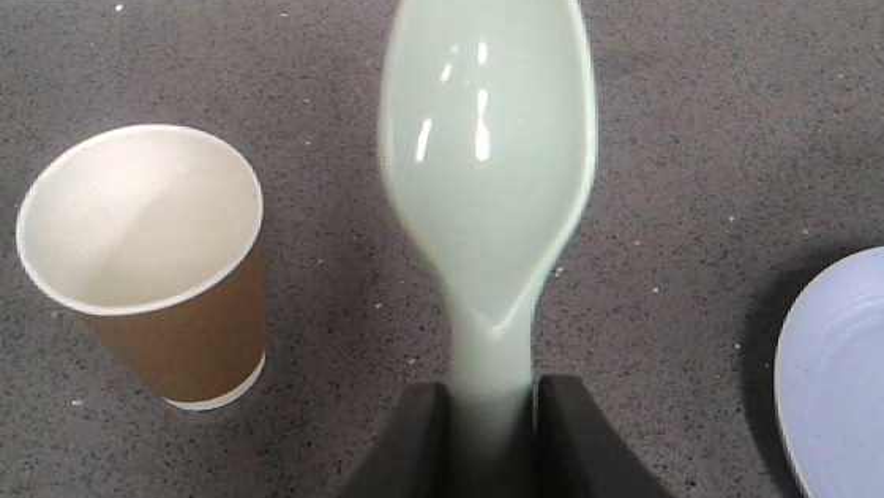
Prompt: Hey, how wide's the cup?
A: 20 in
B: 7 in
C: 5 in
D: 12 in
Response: C: 5 in

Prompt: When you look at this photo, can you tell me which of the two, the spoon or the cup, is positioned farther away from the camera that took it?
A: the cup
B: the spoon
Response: A: the cup

